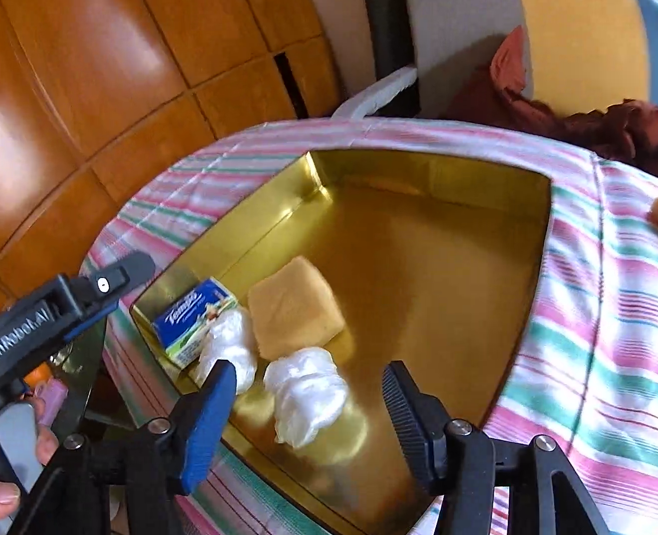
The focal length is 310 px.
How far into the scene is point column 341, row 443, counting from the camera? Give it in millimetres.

approximately 163 millimetres

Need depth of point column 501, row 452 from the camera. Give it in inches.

approximately 2.6 inches

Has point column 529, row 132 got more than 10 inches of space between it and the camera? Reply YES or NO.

YES

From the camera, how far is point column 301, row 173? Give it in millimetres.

approximately 357 millimetres

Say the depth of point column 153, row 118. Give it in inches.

approximately 27.9 inches

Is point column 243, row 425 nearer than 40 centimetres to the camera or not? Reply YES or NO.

YES

